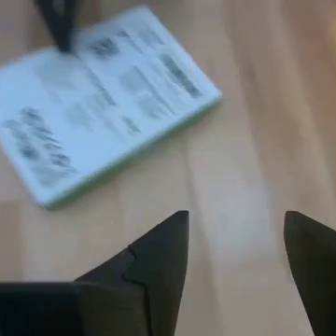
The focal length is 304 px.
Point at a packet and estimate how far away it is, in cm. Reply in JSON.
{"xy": [92, 97], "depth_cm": 18.0}
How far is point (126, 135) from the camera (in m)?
0.177
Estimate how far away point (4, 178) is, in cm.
16.5
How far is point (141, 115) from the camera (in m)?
0.182
